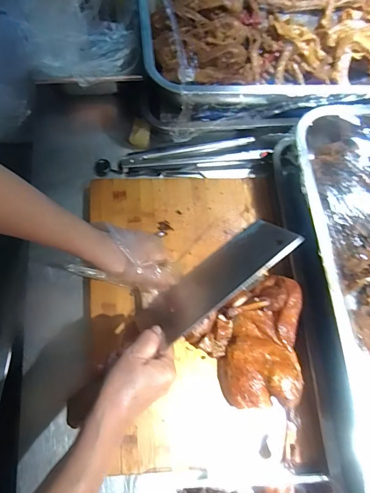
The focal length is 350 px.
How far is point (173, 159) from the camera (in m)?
0.522
